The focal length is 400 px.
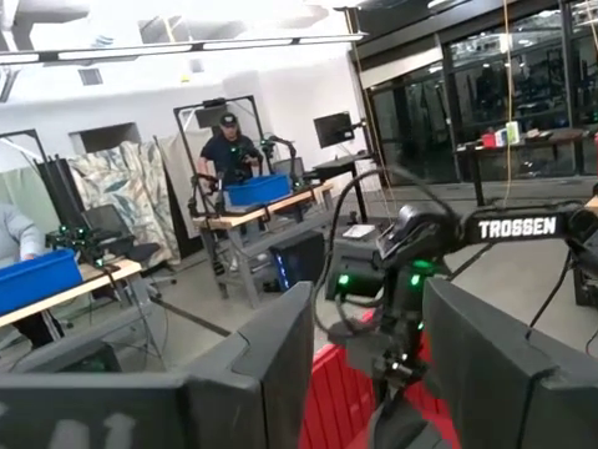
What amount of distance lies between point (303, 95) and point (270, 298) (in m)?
2.654

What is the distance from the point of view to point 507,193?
4.814 metres

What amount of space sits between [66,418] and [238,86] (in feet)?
15.806

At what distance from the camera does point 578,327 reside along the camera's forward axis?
7.228ft

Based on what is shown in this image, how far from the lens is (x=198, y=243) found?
5620 millimetres

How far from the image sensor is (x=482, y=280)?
3.091 metres

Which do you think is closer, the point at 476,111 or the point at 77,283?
the point at 77,283

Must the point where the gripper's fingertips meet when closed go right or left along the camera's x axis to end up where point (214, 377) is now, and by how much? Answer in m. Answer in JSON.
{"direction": "left", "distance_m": 0.032}

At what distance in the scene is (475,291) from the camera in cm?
295.0

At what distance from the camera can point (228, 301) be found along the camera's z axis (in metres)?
3.935

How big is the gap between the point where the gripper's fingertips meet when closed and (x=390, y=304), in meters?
0.401

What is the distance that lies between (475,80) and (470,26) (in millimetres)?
656

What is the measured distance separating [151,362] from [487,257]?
287.8cm

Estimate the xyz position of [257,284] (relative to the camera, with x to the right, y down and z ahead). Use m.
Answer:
(-0.394, 0.587, 3.957)

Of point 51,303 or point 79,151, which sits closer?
point 51,303

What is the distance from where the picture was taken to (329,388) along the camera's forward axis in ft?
2.212

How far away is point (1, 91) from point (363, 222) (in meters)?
3.884

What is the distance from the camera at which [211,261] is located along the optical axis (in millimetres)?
3976

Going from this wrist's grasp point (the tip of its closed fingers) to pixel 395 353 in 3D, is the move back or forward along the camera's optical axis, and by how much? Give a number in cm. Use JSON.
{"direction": "forward", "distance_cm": 35.3}

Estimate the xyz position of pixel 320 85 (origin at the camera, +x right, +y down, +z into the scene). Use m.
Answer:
(0.289, -1.779, 5.173)

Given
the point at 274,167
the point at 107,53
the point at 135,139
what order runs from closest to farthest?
1. the point at 107,53
2. the point at 274,167
3. the point at 135,139

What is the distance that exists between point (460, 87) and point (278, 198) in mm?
3123

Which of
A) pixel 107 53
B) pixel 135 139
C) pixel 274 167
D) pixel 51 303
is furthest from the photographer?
pixel 135 139

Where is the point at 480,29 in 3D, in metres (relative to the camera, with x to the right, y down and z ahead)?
(2.272, -2.445, 4.853)

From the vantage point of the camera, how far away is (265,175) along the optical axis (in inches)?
157.60

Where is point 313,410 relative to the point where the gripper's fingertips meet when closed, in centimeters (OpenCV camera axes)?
(0.4, 28.3, 54.2)

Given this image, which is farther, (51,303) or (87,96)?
(87,96)
